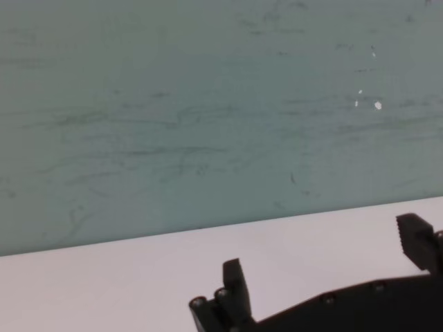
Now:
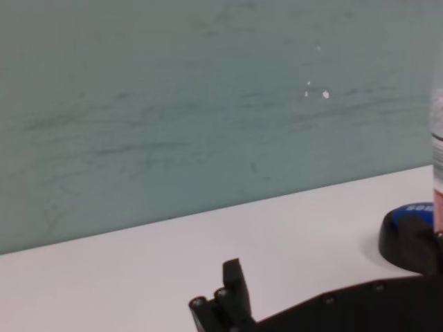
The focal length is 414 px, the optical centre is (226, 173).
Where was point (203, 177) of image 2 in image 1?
[237, 187]
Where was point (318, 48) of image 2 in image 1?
[375, 54]
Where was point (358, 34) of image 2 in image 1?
[420, 42]
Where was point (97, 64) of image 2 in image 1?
[134, 60]
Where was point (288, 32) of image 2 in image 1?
[343, 36]
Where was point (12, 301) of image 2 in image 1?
[28, 309]
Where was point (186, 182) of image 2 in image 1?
[219, 191]
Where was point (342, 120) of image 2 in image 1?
[395, 135]
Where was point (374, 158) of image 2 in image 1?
[428, 178]
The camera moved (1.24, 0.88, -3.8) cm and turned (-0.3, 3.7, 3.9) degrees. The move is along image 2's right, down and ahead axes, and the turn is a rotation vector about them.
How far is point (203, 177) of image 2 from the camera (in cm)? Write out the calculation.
In image 1: (237, 187)
Lens distortion: small
Without the rotation = (237, 187) rotated by (0.3, -3.7, -3.9) degrees = (211, 185)
Shift in x = 211 - 203 = 8 px, too small to triangulate
Depth ≈ 53.2 cm
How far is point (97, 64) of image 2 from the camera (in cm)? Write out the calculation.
In image 1: (134, 60)
Lens distortion: small
Without the rotation = (134, 60) rotated by (0.3, -3.7, -3.9) degrees = (98, 63)
Shift in x = 98 - 97 = 1 px, too small to triangulate
Depth ≈ 46.8 cm
